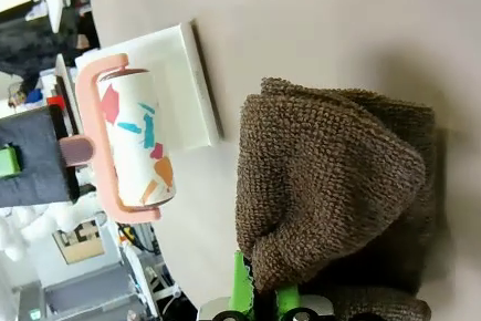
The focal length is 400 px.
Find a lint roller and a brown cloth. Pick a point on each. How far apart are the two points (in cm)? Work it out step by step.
Lint roller: pixel (122, 145), depth ≈ 29.1 cm
Brown cloth: pixel (336, 189), depth ≈ 10.3 cm
Gap across the image ≈ 8.8 cm
Depth gap = 29.1 − 10.3 = 18.8 cm
Straight-line distance = √(gap across the image² + depth gap²) = √(8.8² + 18.8²) = 20.8 cm
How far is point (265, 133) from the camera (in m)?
0.11
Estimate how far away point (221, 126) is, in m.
0.34
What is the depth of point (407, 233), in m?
0.13
